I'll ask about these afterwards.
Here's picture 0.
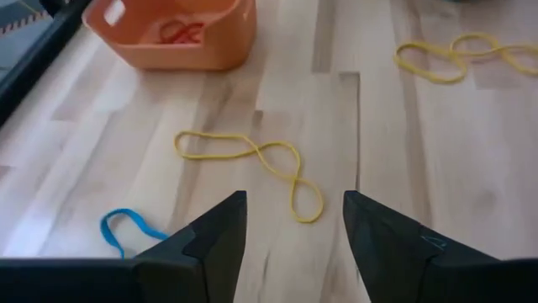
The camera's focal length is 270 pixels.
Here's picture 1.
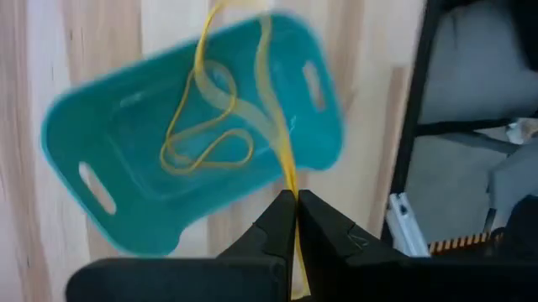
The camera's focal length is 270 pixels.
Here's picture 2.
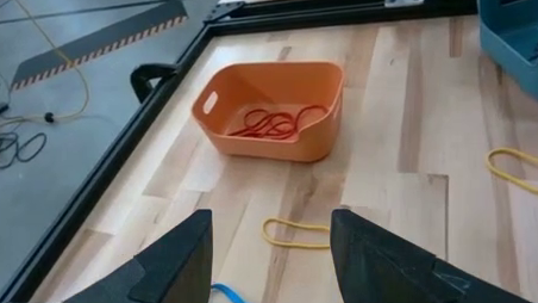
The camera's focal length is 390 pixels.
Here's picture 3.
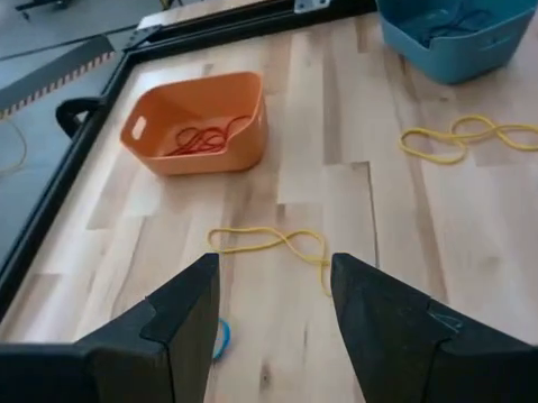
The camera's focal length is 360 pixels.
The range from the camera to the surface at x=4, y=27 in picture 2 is 157.9 inches.
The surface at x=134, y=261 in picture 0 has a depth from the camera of 1.4 inches.
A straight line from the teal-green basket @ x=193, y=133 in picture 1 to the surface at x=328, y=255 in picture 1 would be 6.2 inches long.
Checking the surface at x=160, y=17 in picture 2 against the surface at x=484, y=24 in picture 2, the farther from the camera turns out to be the surface at x=160, y=17 in picture 2.
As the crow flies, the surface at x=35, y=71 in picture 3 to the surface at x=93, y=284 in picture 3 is 132.4 inches.
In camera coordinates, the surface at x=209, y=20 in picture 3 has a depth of 23.4 inches.
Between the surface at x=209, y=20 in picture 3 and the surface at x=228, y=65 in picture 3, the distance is 5.0 inches.
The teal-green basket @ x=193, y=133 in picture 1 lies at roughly 7.9 inches from the camera.
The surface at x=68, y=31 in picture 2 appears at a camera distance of 135.8 inches.
